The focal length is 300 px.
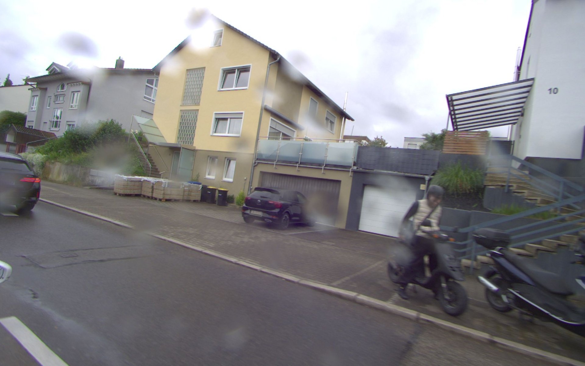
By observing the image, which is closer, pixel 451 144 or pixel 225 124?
pixel 451 144

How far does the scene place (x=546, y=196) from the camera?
859 centimetres

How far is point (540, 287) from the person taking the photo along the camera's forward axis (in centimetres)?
409

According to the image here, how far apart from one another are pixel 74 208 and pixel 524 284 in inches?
470

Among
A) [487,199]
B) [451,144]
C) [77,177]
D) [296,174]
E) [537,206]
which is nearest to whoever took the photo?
[537,206]

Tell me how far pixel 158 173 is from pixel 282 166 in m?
10.4

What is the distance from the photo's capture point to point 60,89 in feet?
104

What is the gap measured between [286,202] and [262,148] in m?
7.07

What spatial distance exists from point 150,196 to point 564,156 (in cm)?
1728

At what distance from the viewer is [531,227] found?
6589 mm

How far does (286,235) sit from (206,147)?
11403mm

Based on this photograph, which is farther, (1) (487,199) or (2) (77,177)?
(2) (77,177)

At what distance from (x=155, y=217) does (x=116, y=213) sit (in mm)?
1175

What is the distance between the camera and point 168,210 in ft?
40.5

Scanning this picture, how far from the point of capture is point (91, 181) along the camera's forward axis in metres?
17.8

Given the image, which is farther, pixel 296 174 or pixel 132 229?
pixel 296 174

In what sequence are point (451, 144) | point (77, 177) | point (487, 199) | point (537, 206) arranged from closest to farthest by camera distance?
point (537, 206) → point (487, 199) → point (451, 144) → point (77, 177)

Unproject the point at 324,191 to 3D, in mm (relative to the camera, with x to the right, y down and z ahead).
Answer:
(1535, -9, 15100)

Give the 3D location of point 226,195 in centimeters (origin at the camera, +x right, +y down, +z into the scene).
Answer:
(-380, 21, 1691)

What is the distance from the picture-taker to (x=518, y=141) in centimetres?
1425

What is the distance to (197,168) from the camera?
63.8ft

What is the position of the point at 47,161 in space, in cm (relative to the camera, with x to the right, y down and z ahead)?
(-1639, -191, 2000)

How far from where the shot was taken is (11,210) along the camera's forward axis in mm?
6961
